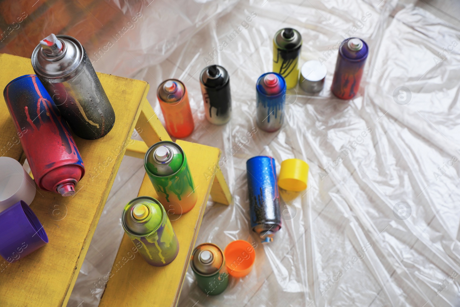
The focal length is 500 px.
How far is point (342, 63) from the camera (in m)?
1.15
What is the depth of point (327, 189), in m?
1.14
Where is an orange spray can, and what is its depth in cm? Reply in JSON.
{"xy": [176, 108], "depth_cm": 113.0}
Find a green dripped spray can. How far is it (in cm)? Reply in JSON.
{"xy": [170, 177], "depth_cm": 80.3}
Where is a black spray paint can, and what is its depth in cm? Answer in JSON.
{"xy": [74, 85], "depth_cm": 70.2}
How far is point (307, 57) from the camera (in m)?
1.32
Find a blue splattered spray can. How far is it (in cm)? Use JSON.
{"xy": [263, 197], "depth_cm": 105.8}
